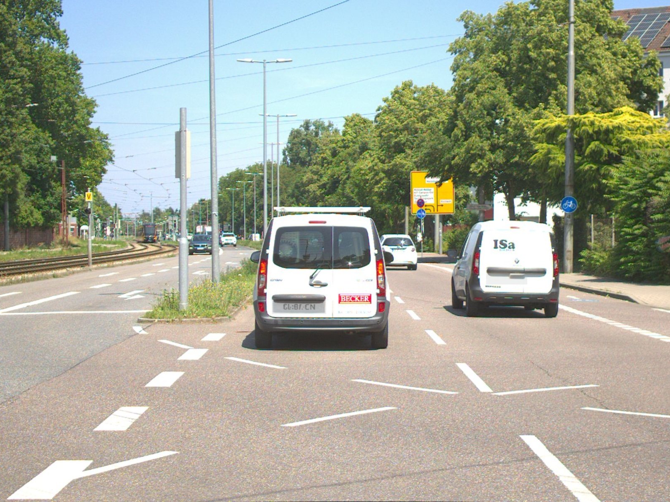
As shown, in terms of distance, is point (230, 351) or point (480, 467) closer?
point (480, 467)

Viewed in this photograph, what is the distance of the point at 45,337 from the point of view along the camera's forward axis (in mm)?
20592

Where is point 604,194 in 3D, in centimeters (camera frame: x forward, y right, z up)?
(5248, 989, 205)

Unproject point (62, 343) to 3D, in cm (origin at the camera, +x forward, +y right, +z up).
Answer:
(1944, -368, -124)

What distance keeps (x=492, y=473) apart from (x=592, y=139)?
156ft

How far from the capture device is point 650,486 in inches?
338

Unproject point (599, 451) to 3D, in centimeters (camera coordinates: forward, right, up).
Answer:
(991, 183, -138)

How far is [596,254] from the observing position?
164ft

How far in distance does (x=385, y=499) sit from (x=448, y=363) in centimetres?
866

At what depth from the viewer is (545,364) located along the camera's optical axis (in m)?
16.5

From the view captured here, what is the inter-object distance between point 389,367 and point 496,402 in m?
3.53

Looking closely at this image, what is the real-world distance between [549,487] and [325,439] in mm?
2333

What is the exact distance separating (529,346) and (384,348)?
222 cm

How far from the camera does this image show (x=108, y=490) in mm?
8346

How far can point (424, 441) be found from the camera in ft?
34.4

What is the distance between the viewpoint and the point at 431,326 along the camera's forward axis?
2293cm

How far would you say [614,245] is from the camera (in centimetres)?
4914

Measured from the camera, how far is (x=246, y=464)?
9.35 metres

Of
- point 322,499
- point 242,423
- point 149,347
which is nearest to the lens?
point 322,499

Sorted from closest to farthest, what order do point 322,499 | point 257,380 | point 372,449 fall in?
point 322,499 → point 372,449 → point 257,380

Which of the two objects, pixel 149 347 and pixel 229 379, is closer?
pixel 229 379

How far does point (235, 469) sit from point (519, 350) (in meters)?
9.81
